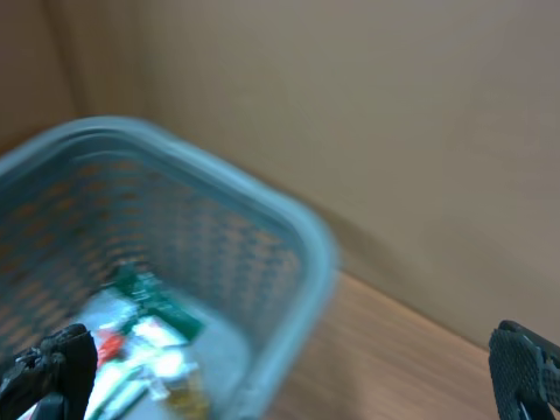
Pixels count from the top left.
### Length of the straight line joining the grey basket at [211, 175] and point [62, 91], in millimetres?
They're about 247 millimetres apart.

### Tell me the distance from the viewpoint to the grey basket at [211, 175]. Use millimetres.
360 millimetres from the camera.

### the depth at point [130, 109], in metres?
The camera is 0.569 metres from point [130, 109].

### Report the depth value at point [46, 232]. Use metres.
Somewhere near 0.388 metres.

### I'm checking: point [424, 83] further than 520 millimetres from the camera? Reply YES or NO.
NO

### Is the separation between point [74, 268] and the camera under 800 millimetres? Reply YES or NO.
YES

